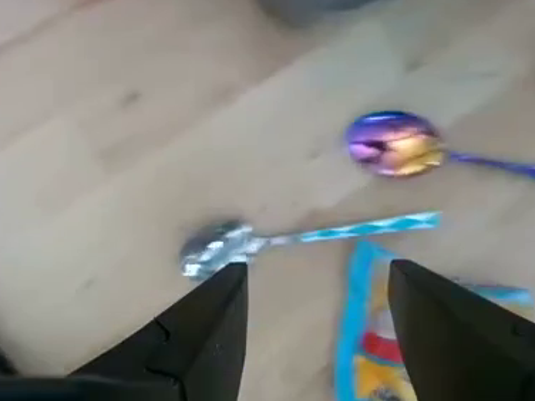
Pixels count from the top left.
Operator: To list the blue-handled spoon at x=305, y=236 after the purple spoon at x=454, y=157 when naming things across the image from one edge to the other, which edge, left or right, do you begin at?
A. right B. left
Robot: A.
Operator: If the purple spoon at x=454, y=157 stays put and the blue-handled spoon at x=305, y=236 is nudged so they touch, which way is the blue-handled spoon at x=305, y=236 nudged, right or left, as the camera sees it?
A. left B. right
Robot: B.
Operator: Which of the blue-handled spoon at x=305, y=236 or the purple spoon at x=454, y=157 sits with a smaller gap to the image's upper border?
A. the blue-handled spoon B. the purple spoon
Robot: B.
